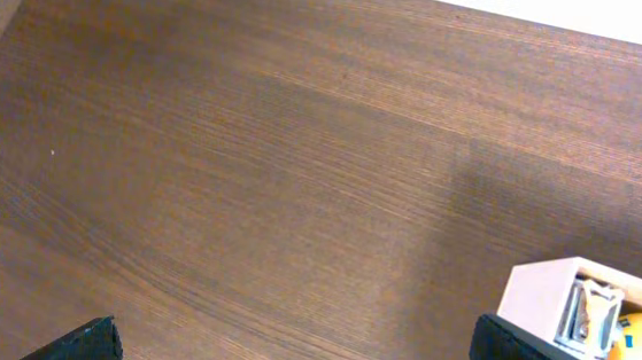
1. For the TCP to reach the yellow ball, what translation is needed in the TCP frame?
right 24.8 cm; down 14.2 cm; forward 12.5 cm
